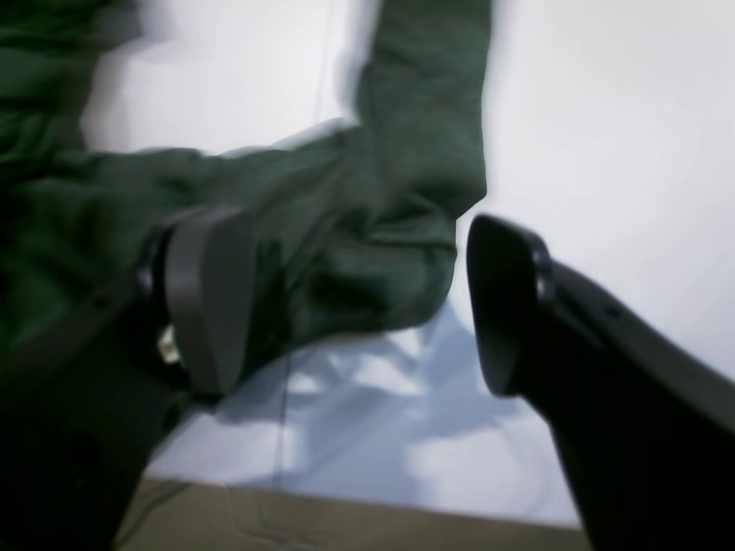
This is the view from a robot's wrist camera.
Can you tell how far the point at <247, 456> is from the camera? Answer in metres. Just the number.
0.245
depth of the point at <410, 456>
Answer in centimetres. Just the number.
24.8
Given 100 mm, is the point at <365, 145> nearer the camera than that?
no
